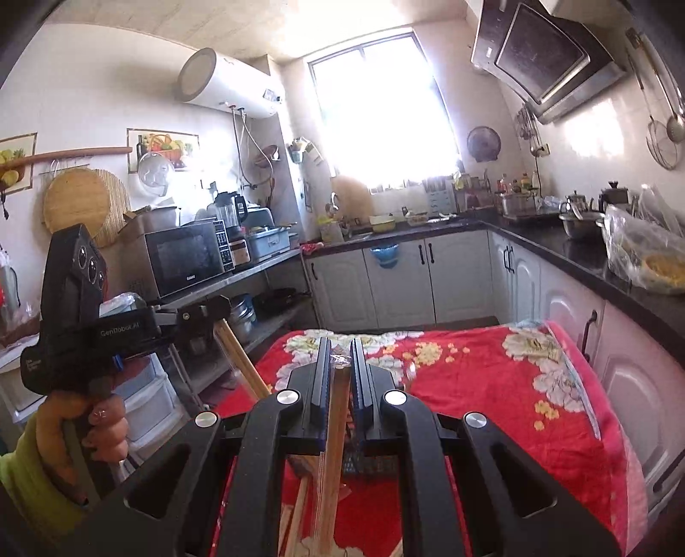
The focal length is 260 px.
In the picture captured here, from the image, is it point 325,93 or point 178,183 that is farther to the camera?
point 325,93

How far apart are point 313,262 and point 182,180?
1.071 m

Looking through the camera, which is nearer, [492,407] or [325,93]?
[492,407]

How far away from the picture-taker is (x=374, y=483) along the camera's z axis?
28.0 centimetres

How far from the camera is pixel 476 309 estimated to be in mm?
1585

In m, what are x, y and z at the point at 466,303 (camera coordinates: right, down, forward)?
(0.832, 0.147, 1.600)

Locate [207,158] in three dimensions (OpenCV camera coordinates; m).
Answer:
(-0.928, -0.861, 1.521)

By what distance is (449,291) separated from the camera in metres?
1.613

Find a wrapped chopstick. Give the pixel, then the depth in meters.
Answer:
[332, 450], 0.109 meters

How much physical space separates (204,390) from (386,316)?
126.3 centimetres

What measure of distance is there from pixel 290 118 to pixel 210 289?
1903mm

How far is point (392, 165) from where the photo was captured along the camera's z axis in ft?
6.843

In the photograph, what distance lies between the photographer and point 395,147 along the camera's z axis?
204.1 cm

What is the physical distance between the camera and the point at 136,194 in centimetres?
102.9

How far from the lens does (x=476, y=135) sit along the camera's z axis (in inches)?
65.43

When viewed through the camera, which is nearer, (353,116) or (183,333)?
(183,333)

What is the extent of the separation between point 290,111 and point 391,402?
270.5cm

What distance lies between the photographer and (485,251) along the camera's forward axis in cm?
145.5
